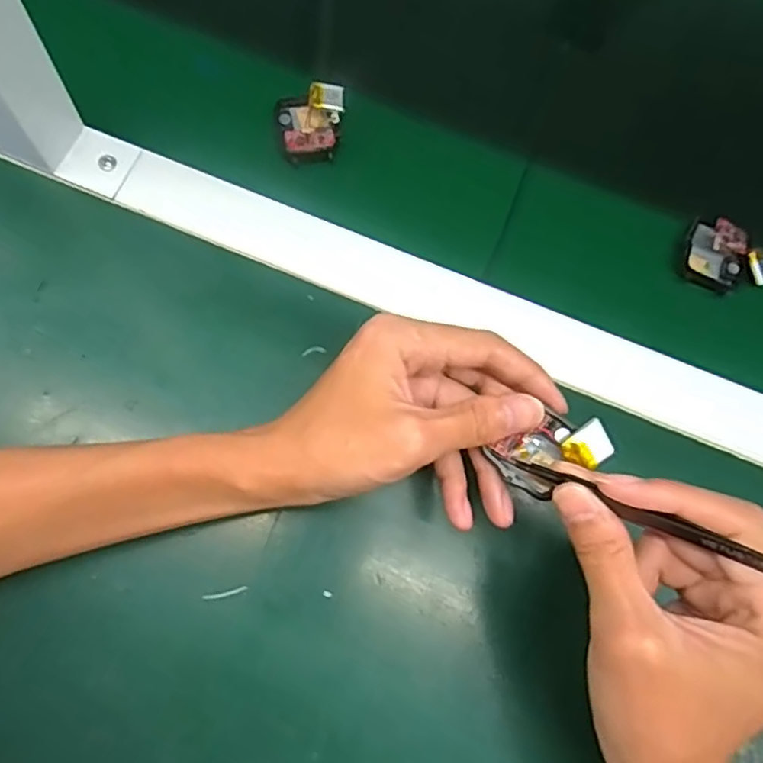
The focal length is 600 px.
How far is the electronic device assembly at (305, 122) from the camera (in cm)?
37.4
